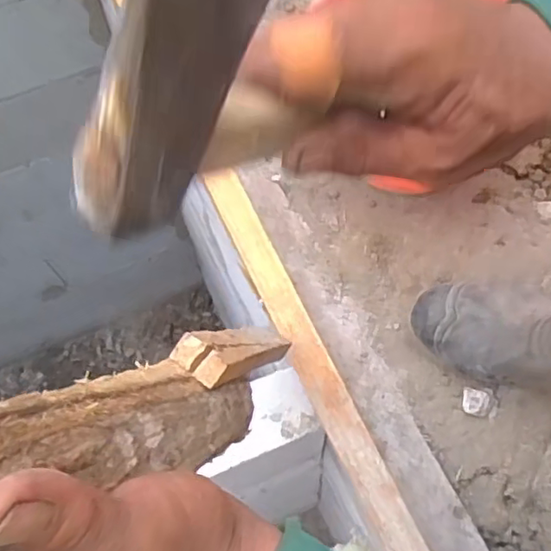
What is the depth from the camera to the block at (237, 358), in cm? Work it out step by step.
Edge pixels: (169, 357), (289, 348)
Actual span across the line of sight ~ 8.9 cm
Apparent span = sqrt((289 - 169)**2 + (357 - 348)**2) = 120 px
Focal length ~ 620 px
Distance = focal length * actual span / apparent span = 620 * 8.9 / 120 = 46.0 cm
